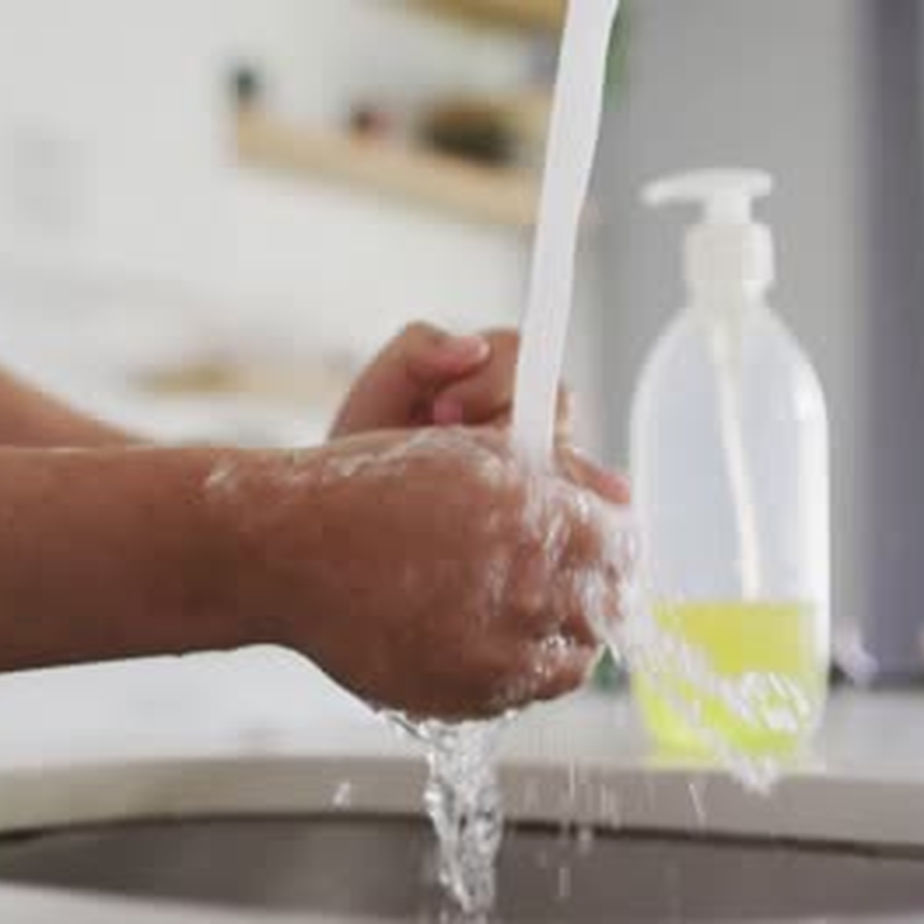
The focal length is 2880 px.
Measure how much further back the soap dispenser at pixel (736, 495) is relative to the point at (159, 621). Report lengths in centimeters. 26.2
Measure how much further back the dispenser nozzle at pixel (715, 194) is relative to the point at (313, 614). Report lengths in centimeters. 25.9
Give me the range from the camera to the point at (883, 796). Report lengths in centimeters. 83.2
